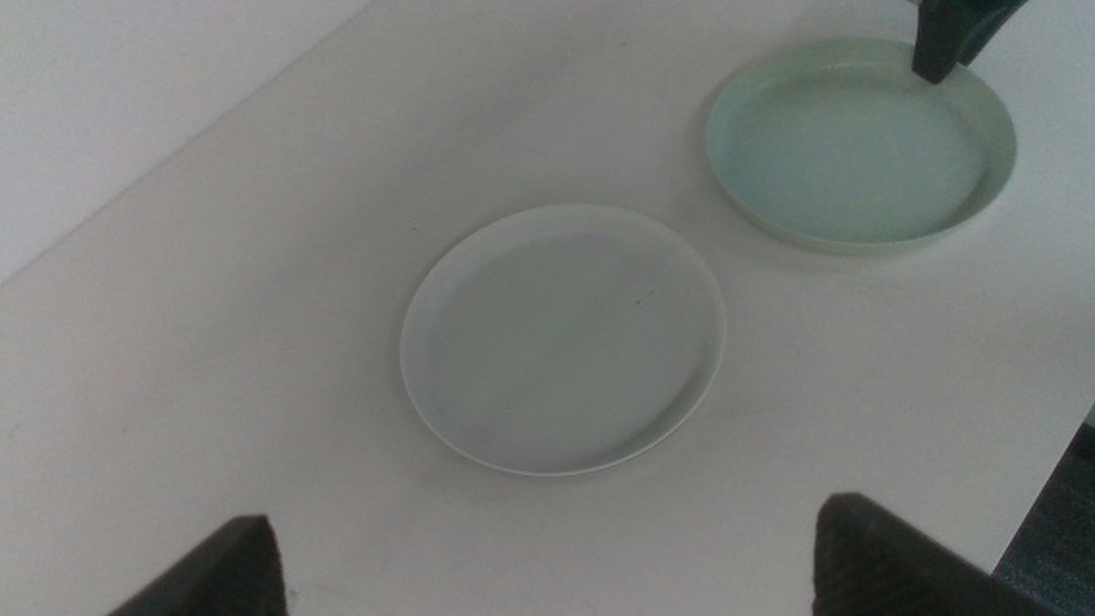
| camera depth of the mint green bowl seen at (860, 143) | 586 mm |
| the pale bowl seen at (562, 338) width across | 195 mm |
